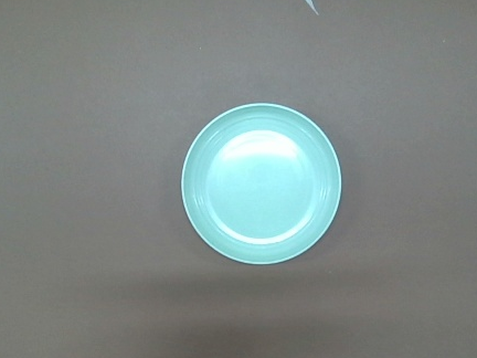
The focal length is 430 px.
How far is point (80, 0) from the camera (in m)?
0.525
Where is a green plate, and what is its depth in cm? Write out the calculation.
Pixel: (262, 177)
Endpoints: (181, 183), (340, 183)
Span in the image = 340 - 181 = 159 px
True span: about 19.7 cm
Distance = focal length * true span / span in the image = 430 * 19.7 / 159 = 53.3 cm
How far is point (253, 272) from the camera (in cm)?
57.0
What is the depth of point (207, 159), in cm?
54.2
